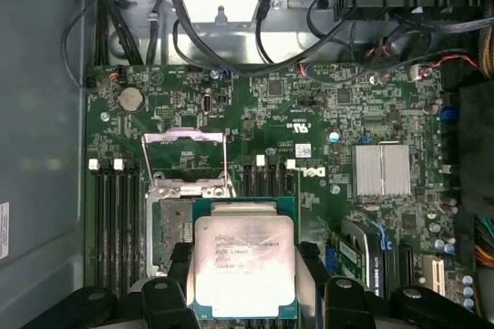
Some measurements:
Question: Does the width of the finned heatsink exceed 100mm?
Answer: No

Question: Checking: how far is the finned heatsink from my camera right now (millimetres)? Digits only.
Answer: 294

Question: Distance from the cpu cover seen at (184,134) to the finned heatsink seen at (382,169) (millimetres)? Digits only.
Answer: 165

